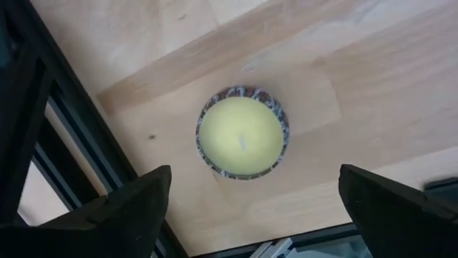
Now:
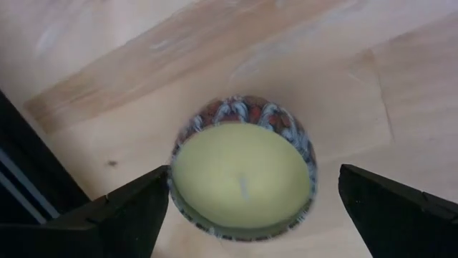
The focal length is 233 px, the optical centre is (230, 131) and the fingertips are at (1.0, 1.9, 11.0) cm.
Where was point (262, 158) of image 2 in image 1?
[254, 119]
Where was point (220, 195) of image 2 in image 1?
[228, 148]
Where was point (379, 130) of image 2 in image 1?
[332, 110]
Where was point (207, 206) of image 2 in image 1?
[219, 156]
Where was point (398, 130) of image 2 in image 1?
[346, 110]
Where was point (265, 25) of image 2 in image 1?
[258, 42]
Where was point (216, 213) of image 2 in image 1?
[225, 162]
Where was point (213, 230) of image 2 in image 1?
[223, 172]
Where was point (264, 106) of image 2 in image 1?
[256, 89]
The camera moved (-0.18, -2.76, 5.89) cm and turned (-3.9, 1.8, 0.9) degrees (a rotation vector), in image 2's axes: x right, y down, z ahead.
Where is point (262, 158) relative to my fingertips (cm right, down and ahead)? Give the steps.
In image 1: (254, 119)
Lens distortion: small
With the camera's turn undone = (254, 119) rotated by (3.9, -1.8, -0.9) degrees = (246, 103)
Disparity in y = 103 − 158 = -55 px
Pixels from centre = 103 − 131 = -28 px
Depth = (focal length × move down − pixels from centre × move ahead) / disparity = (233 × (-2.76) − (-28) × 5.89) / (-55) = (-643.08 − (-164.92)) / (-55) = -478.16 / (-55) = 8.7 cm
Right of the camera = (x − centre x) × depth / focal length = (262 − 230) × 8.7 / 233 = 1.2 cm
Down from the camera = (y − centre y) × depth / focal length = (158 − 131) × 8.7 / 233 = 1.0 cm
From the fingertips = (right, down, depth) − fingertips = (1.2, 1.0, 8.7) − (1.0, 1.9, 11.0) = (0.2, -0.9, -2.3) cm
Between the fingers? maybe
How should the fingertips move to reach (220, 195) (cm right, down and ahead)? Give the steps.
In image 1: (228, 148)
Lens distortion: small
With the camera's turn undone = (228, 148) rotated by (3.9, -1.8, -0.9) degrees = (221, 132)
Disparity in y = 132 − 195 = -63 px
Pixels from centre = 132 − 131 = 1 px
Depth = (focal length × move down − pixels from centre × move ahead) / disparity = (233 × (-2.76) − 1 × 5.89) / (-63) = (-643.08 − 5.89) / (-63) = -648.97 / (-63) = 10.3 cm
Right of the camera = (x − centre x) × depth / focal length = (220 − 230) × 10.3 / 233 = -0.4 cm
Down from the camera = (y − centre y) × depth / focal length = (195 − 131) × 10.3 / 233 = 2.8 cm
From the fingertips = (right, down, depth) − fingertips = (-0.4, 2.8, 10.3) − (1.0, 1.9, 11.0) = (-1.4, 0.9, -0.7) cm
Between the fingers? yes
